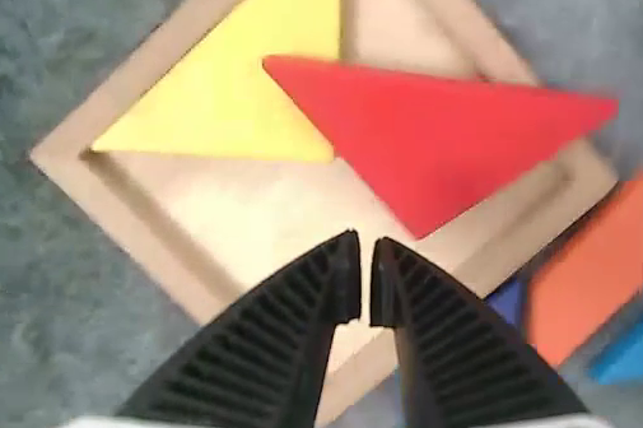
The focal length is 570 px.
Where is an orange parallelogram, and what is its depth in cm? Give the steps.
Pixel: (592, 268)
Opposite edges: (568, 233), (629, 302)
Apparent size = √((629 - 568)² + (302 - 233)²) = 92 px
Physical size ≈ 2.8 cm
Depth = focal length · physical size / apparent size = 570 · 2.8 / 92 = 17.3 cm
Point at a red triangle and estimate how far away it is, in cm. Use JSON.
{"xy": [433, 136], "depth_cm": 15.9}
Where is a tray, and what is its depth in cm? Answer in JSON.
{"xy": [129, 218], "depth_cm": 16.5}
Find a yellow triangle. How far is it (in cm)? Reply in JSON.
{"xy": [243, 71], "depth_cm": 15.9}
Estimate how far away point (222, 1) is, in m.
0.156
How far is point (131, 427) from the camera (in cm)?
7.2
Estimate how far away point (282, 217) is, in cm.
17.4
